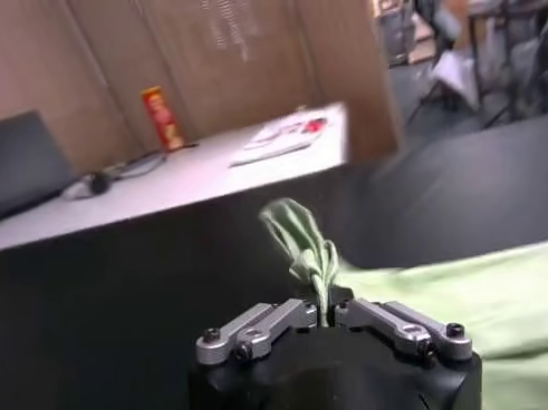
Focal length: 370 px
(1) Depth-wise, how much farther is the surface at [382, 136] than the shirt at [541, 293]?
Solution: 0.80 m
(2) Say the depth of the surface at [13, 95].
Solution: 1.54 m
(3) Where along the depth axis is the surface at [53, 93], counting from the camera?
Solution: 1.57 m
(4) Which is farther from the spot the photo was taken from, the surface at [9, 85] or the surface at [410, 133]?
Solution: the surface at [410, 133]
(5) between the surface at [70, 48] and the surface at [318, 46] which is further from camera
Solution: the surface at [70, 48]
